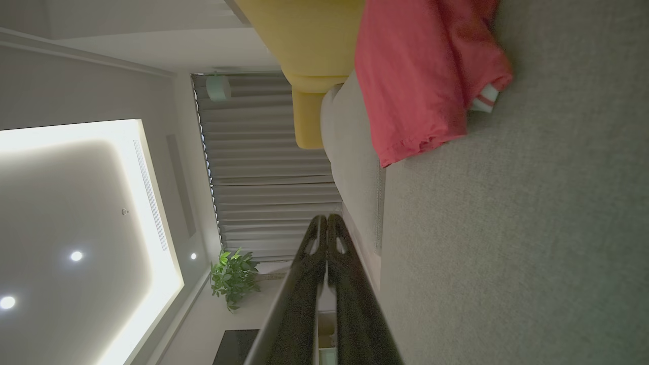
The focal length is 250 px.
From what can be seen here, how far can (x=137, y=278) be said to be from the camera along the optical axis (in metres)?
2.513

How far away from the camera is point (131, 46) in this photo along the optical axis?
1810 mm

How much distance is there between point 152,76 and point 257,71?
1.225m

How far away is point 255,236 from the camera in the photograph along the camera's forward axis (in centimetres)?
413.0

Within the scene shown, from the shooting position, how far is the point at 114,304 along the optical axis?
2204mm

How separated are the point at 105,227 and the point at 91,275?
1.377 feet

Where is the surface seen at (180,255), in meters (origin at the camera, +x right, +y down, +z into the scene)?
(-1.960, 0.713, 3.367)

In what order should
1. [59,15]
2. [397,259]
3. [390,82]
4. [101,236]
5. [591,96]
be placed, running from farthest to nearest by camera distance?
[101,236] > [59,15] > [397,259] > [390,82] > [591,96]

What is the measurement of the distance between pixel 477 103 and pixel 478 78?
1.7 centimetres

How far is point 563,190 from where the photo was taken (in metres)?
0.109

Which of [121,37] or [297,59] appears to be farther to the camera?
[121,37]

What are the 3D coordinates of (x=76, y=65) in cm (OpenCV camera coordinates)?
(-198.5, -109.6, 188.0)

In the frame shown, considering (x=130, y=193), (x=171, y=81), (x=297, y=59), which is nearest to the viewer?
(x=297, y=59)

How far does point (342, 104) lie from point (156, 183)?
2815 mm

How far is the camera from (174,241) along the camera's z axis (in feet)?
10.549

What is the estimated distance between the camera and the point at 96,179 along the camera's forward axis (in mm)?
2069

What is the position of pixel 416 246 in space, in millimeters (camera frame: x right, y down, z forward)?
(93, 44, 254)

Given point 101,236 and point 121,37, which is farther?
point 101,236

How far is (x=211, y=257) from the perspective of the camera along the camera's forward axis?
4.128m

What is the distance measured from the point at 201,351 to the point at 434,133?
3.367 m

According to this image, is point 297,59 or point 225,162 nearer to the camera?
point 297,59

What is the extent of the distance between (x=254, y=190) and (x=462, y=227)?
387.4 cm

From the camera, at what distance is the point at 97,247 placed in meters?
2.046
